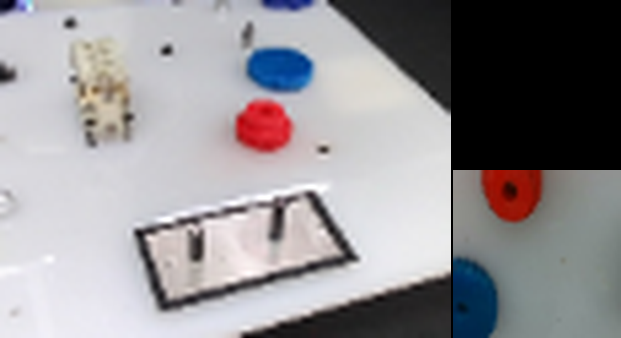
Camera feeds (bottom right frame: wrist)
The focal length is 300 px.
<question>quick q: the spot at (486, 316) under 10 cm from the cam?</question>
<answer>nope</answer>
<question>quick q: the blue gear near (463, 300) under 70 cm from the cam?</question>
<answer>yep</answer>
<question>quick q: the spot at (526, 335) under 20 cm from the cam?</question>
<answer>nope</answer>
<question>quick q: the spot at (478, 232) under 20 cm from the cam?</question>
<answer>nope</answer>
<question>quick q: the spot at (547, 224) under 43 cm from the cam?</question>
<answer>yep</answer>
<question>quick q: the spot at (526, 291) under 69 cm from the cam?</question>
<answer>yep</answer>
